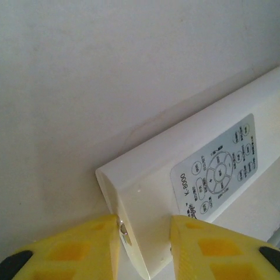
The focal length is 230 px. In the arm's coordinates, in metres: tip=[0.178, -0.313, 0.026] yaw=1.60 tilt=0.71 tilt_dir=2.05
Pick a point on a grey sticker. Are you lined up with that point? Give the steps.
Grey sticker: at (218, 169)
Where the gripper would land if lowered straight down: (145, 225)
Error right in the image ~ 0.039 m
Error up in the image ~ 0.018 m
Image right, in the arm's axes = (cos(yaw), sin(yaw)) = (cos(1.60), sin(1.60)) = (-0.029, 1.000)
Image up, in the arm's axes = (-sin(yaw), cos(yaw)) = (-1.000, -0.029)
Move = error right * image right + error up * image up = 0.039 * (-0.029, 1.000) + 0.018 * (-1.000, -0.029) = (-0.019, 0.038) m
New position = tip + move = (0.178, -0.313) + (-0.019, 0.038) = (0.159, -0.275) m
Length of the move = sqrt((-0.019)**2 + 0.038**2) = 0.042 m
Lined up (within 0.02 m)? 0.042 >= 0.02, so no
